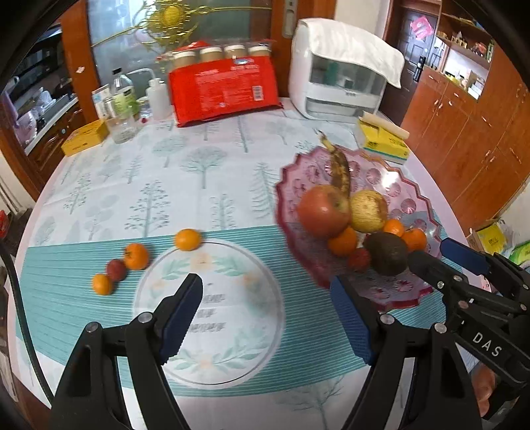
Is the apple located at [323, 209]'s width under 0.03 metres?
No

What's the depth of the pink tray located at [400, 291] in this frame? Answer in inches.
7.8

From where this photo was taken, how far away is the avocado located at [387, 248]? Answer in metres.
0.226

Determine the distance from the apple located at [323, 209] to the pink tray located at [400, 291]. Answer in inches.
5.6

